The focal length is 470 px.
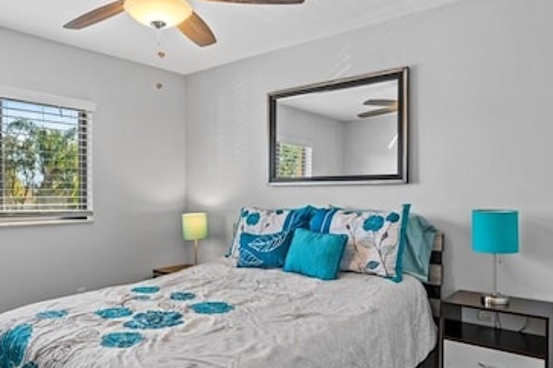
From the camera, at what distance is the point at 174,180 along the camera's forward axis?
178 inches

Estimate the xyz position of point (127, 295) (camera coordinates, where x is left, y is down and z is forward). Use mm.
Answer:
(823, 614, 2523)

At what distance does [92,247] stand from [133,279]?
521mm

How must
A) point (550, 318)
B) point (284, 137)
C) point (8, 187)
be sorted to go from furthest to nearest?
point (284, 137), point (8, 187), point (550, 318)

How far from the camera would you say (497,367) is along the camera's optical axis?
2.61 metres

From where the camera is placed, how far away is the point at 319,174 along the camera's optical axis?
3.77m

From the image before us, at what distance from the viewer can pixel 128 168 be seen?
13.4 feet

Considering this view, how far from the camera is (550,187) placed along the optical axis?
2827 millimetres

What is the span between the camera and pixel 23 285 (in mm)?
3295

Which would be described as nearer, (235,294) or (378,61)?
(235,294)

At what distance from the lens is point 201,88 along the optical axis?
14.9ft

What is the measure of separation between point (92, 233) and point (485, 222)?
286 cm

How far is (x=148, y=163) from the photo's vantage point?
428 cm

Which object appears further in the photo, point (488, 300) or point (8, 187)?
point (8, 187)

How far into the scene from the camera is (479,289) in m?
3.04

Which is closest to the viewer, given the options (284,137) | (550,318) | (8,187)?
(550,318)

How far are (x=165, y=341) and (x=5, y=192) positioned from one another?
2175mm

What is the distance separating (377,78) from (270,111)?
3.11 ft

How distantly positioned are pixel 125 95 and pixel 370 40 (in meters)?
2.11

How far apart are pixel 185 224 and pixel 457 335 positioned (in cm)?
237

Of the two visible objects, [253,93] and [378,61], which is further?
[253,93]

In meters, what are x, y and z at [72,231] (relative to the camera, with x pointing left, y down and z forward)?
(1.63, 0.38, 3.63)

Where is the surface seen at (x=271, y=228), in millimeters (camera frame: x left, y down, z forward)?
(45, 335, 3530)
